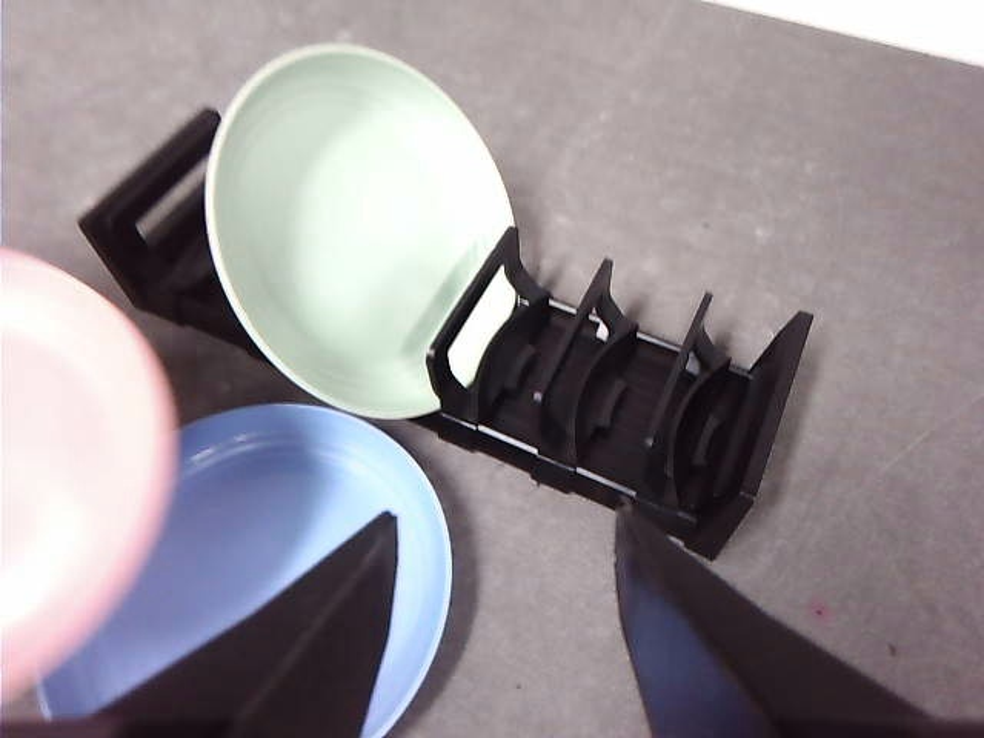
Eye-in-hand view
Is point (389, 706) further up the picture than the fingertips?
No.
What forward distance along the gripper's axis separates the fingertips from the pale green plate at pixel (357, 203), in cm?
Measured along the approach axis, the fingertips are short of the pale green plate at pixel (357, 203) by 30.4 cm.
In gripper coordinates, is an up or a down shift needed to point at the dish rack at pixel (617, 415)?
In the gripper's frame, pointing straight at the dish rack at pixel (617, 415) requires the gripper to move down.
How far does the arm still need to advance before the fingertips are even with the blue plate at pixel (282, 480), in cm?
To be level with the blue plate at pixel (282, 480), the gripper must still advance 24.2 cm.
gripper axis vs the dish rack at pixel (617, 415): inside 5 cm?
no
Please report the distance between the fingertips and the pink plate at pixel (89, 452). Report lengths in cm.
Measured at the fingertips, my distance to the pink plate at pixel (89, 452) is 25.5 cm.
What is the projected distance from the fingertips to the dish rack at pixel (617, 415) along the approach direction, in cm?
In the gripper's forward direction, the gap from the tips to the dish rack at pixel (617, 415) measures 27.0 cm.
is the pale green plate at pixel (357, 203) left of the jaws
yes
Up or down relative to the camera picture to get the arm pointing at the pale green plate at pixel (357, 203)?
Judging by the wrist camera, the tool tip reaches alignment with the pale green plate at pixel (357, 203) by moving up.
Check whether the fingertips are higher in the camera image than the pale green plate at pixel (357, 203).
No.
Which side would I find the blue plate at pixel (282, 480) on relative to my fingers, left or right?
The lateral correction needed for the blue plate at pixel (282, 480) is to the left.
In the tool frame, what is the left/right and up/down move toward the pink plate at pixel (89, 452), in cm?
The alignment correction needed for the pink plate at pixel (89, 452) in the gripper's frame is 18.1 cm to the left and 7.2 cm down.
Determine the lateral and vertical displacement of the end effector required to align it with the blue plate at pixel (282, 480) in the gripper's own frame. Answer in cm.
To line the gripper up with the blue plate at pixel (282, 480) in its own frame, it should move 12.7 cm to the left and 13.1 cm down.
